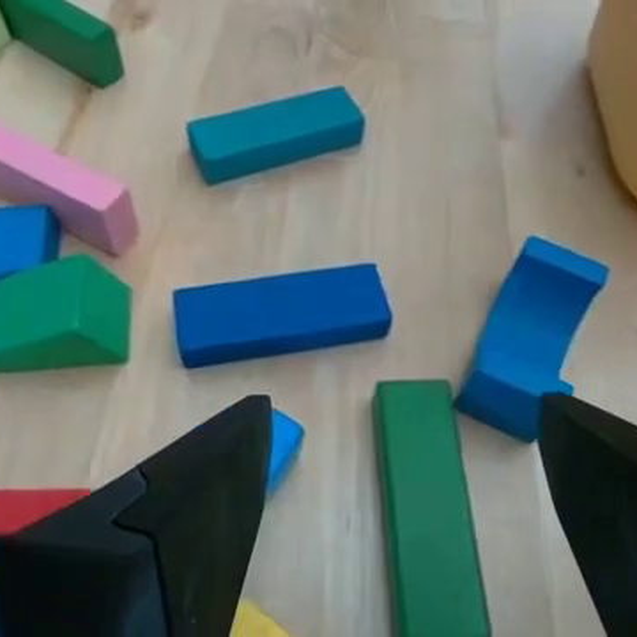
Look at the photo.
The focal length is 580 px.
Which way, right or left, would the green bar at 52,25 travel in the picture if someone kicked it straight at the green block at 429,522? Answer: right
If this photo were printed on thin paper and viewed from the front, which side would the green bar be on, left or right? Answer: left
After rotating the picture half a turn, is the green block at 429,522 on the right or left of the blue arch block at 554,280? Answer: right
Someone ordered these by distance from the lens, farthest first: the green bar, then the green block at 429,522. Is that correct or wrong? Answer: correct
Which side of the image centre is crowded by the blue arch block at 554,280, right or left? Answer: right
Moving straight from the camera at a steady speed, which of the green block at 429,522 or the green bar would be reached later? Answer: the green bar
